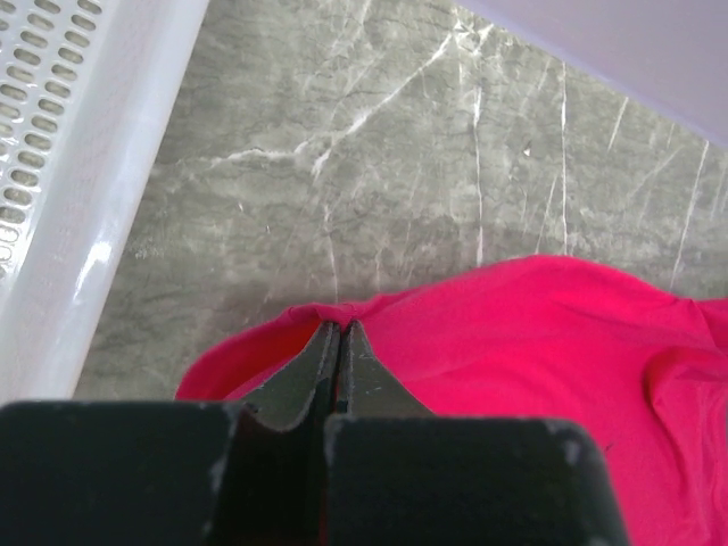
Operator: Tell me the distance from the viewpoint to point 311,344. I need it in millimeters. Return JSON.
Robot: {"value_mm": 117}
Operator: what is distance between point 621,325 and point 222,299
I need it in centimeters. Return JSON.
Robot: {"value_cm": 35.4}
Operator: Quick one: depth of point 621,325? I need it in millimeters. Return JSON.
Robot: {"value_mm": 407}
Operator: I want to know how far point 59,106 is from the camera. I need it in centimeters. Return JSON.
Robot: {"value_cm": 22.2}
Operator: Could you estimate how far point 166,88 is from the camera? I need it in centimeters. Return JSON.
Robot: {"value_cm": 15.2}
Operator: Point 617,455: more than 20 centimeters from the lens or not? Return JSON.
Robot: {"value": true}
